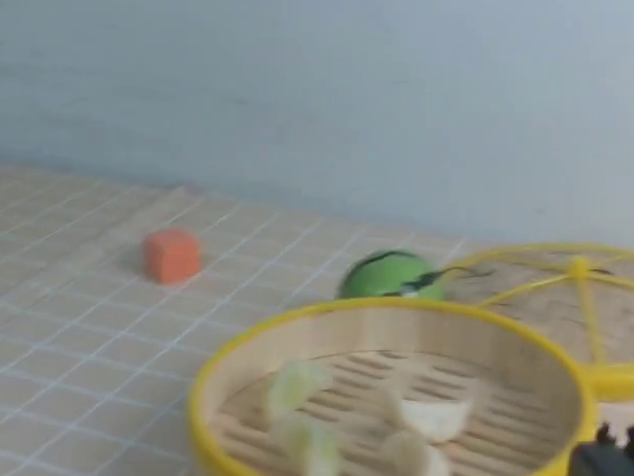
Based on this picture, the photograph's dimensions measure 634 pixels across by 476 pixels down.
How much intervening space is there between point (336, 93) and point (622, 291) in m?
0.332

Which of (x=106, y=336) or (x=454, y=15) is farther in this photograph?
(x=454, y=15)

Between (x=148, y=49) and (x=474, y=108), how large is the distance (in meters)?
0.340

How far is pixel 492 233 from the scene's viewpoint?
880 mm

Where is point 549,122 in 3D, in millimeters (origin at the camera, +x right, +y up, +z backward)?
(198, 98, -821)

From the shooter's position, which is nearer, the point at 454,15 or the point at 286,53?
the point at 454,15

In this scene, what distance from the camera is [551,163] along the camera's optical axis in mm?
833

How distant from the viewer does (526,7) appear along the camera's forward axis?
2.611ft

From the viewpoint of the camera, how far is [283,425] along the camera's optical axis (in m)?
0.525

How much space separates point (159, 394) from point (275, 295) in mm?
167

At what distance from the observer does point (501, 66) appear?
0.821 m

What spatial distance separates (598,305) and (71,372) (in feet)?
1.260

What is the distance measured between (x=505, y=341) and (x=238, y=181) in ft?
1.472

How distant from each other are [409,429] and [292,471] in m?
0.069

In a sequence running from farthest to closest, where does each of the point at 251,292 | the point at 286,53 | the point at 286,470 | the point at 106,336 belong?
the point at 286,53
the point at 251,292
the point at 106,336
the point at 286,470

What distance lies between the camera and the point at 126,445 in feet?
1.923

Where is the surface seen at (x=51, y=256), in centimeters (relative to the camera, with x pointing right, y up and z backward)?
(-25.2, -1.7, -87.4)

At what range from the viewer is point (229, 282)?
0.801 m

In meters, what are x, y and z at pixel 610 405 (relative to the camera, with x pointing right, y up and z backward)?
(0.190, -0.109, -0.618)

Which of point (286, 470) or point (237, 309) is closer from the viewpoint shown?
point (286, 470)

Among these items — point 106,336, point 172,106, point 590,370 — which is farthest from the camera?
point 172,106

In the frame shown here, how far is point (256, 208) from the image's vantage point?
96.3 centimetres

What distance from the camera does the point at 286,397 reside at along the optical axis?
554 millimetres
